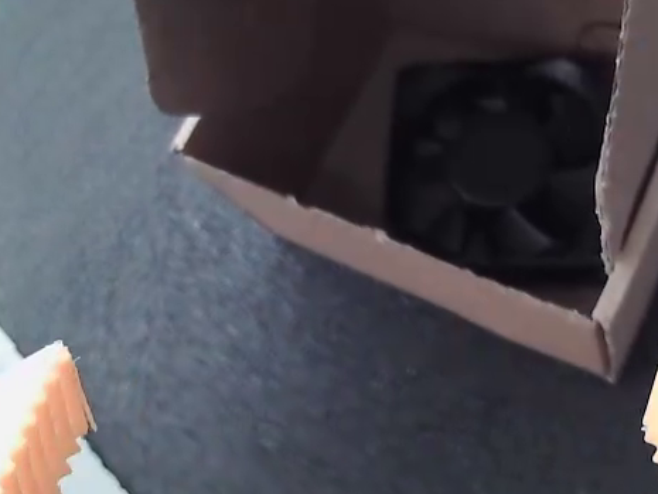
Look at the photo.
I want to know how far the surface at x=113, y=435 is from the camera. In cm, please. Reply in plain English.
The estimated depth of the surface at x=113, y=435 from the camera is 37cm.

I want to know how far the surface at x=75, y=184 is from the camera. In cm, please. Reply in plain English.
The estimated depth of the surface at x=75, y=184 from the camera is 44cm.

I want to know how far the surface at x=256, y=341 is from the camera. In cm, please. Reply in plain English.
The estimated depth of the surface at x=256, y=341 from the camera is 36cm.

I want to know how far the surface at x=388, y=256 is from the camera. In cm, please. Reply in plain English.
The estimated depth of the surface at x=388, y=256 from the camera is 28cm.

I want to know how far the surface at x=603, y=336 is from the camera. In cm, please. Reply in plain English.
The estimated depth of the surface at x=603, y=336 from the camera is 22cm.

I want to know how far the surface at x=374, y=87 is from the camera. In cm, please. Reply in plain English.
The estimated depth of the surface at x=374, y=87 from the camera is 38cm.

